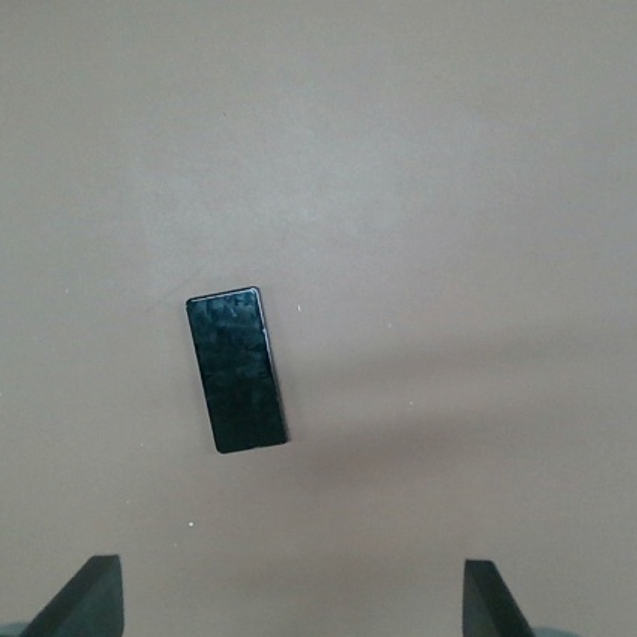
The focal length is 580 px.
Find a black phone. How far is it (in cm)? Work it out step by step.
Position in the image: (228, 325)
Edges: (220, 292), (253, 448)
Span in pixels = sqrt((253 - 220)^2 + (448 - 292)^2) = 159 px
Physical span: about 15.8 cm
Depth = focal length * physical span / span in pixels = 580 * 15.8 / 159 = 57.6 cm
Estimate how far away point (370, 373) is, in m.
0.576
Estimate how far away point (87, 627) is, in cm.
12.9
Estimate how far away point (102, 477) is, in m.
0.593
